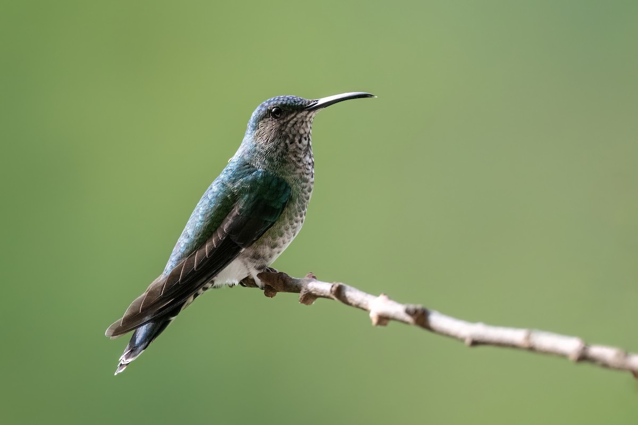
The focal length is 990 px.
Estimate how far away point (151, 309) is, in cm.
26.0
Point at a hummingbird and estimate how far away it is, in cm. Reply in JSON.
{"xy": [236, 218], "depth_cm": 27.7}
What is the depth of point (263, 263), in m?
0.29
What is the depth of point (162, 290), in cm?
26.4
